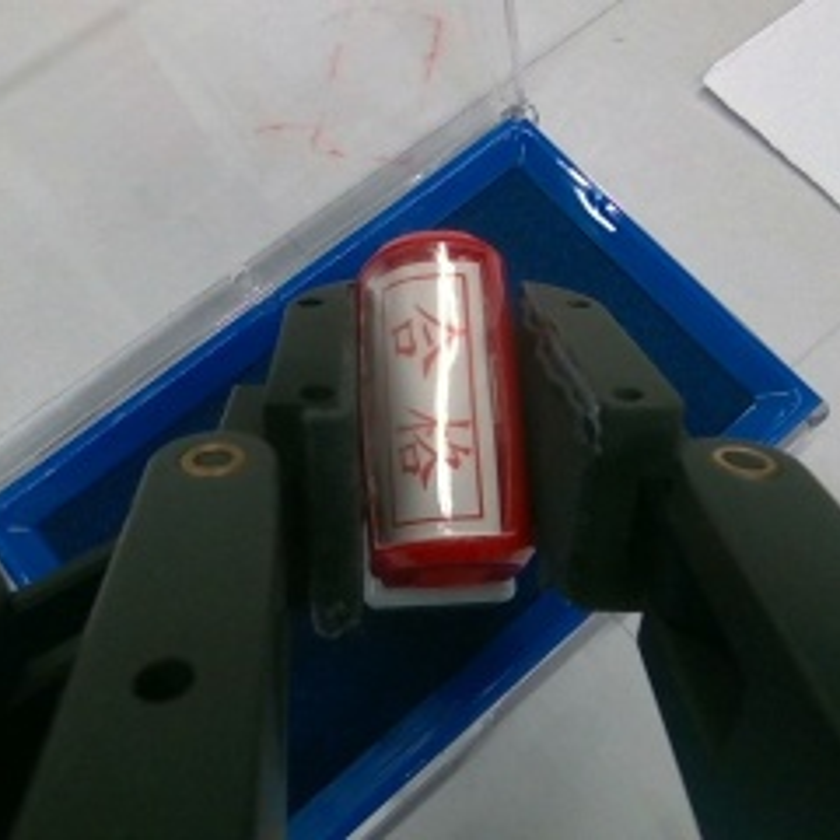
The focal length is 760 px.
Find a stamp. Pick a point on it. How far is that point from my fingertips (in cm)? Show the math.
Where the fingertips would meet: at (418, 387), depth ≈ 10.8 cm
Stamp: at (442, 414), depth ≈ 10.2 cm
Forward = object depth - fingertip depth = 10.2 - 10.8 = -0.6 cm
Right of the fingertips ≈ 0.3 cm
Down from the fingertips ≈ 0.4 cm
Straight-line distance = sqrt(forward^2 + right^2 + down^2) = sqrt((-0.6)^2 + 0.3^2 + 0.4^2) = 0.8 cm
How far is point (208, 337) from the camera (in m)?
0.14
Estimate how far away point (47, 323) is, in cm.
16.2
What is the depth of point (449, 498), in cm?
10.0
